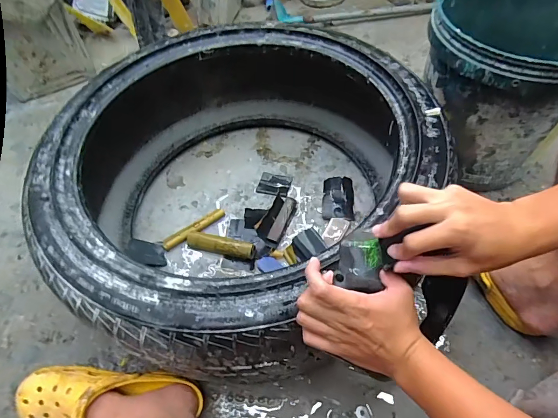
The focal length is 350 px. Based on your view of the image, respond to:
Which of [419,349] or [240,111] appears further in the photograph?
[240,111]

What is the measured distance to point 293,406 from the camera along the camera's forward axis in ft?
1.830

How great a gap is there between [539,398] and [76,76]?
1.313 metres

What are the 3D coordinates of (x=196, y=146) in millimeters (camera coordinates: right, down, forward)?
(-208, -157, 891)

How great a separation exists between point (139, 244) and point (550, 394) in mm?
710

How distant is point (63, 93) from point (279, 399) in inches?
41.64

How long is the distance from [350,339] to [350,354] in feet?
0.073

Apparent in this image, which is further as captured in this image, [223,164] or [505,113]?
[223,164]

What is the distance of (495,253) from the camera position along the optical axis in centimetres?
30.9

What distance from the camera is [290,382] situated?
1.894 ft

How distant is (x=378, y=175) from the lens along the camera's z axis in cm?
75.6

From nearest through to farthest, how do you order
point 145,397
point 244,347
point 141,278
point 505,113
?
point 244,347 → point 141,278 → point 145,397 → point 505,113

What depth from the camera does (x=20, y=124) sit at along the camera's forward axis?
3.300ft

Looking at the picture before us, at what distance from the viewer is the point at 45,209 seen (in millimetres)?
493

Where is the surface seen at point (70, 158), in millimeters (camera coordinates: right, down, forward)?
(-333, -80, 563)

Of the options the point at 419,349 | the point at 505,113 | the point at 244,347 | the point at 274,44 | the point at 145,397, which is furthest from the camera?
the point at 274,44

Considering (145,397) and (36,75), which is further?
(36,75)

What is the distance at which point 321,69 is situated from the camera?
0.708 metres

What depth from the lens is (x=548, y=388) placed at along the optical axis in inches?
19.17

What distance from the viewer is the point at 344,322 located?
0.344m

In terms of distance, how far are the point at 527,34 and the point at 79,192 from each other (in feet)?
2.884

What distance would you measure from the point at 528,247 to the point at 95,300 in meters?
0.453

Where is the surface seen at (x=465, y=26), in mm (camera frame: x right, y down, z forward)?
(366, -359, 691)
